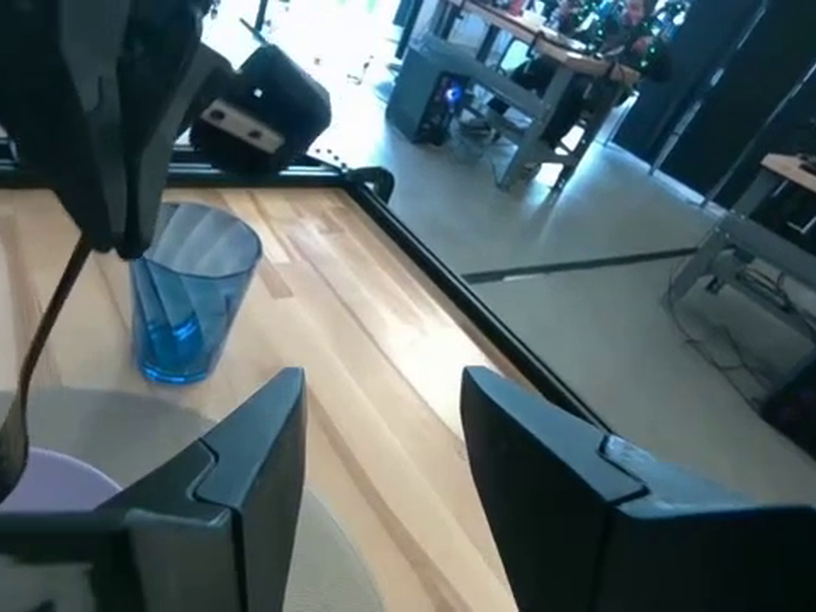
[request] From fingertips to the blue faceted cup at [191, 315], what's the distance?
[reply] 28.2 centimeters
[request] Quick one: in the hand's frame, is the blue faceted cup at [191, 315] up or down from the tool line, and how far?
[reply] down by 8.1 centimeters
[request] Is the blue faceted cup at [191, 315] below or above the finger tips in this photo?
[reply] above
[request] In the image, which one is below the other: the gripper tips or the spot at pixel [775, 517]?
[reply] the spot at pixel [775, 517]
